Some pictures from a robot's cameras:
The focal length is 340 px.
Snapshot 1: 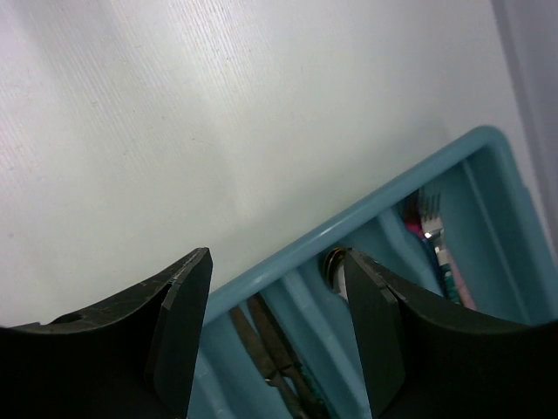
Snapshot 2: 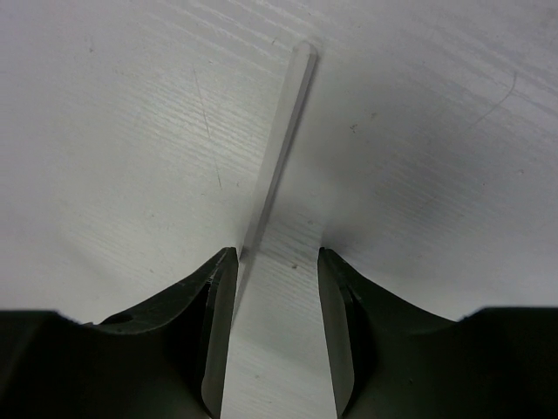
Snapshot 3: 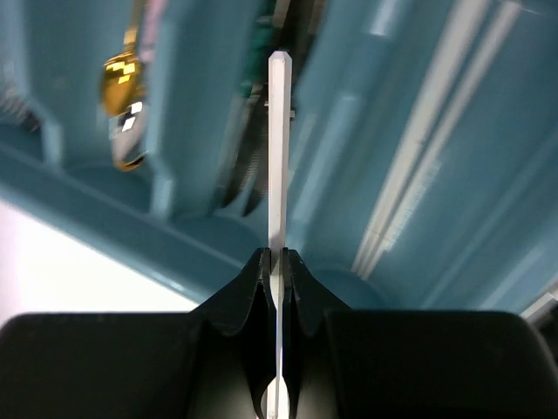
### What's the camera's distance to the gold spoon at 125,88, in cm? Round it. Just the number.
30

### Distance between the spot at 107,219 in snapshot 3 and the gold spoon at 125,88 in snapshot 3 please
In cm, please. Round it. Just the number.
12

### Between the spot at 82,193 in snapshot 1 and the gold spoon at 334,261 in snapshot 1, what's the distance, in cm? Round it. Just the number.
27

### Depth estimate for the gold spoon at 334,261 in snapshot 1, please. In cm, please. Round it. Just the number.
37

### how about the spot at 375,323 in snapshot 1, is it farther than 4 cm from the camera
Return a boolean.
True

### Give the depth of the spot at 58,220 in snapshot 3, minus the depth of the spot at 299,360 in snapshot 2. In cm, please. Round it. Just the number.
10

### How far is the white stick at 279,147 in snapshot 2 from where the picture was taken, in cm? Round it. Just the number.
13

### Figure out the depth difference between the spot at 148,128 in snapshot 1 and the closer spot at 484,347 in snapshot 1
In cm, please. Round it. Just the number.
29

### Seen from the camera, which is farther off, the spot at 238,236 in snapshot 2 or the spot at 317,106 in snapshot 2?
spot at 238,236 in snapshot 2

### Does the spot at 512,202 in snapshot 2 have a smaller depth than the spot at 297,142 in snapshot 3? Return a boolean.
True

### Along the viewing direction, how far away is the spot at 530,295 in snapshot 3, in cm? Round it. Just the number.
18

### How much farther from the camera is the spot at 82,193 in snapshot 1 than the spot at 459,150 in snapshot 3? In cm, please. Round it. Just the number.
10

